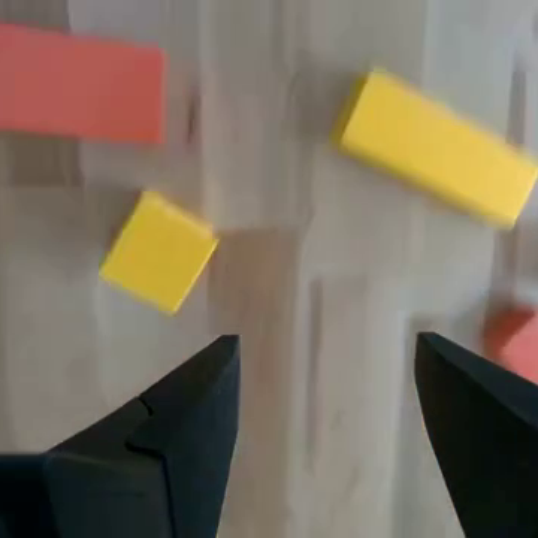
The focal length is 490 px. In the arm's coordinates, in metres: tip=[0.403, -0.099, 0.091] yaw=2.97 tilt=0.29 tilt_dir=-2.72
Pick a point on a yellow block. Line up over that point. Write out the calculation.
Yellow block: at (405, 133)
Going straight down, the gripper lands at: (256, 268)
Error right in the image ≈ 0.057 m
Error up in the image ≈ 0.054 m
Image right, in the arm's axes = (cos(yaw), sin(yaw)) = (cos(2.97), sin(2.97)) = (-0.985, 0.171)
Image up, in the arm's axes = (-sin(yaw), cos(yaw)) = (-0.171, -0.985)
Move = error right · image right + error up · image up = 0.057 · (-0.985, 0.171) + 0.054 · (-0.171, -0.985) = (-0.065, -0.043) m
Target = tip + move = (0.403, -0.099) + (-0.065, -0.043) = (0.338, -0.142) m
Distance to move = √((-0.065)² + (-0.043)²) = 0.078 m
Lined up before the move (within 0.02 m)? 0.078 ≥ 0.02, so no
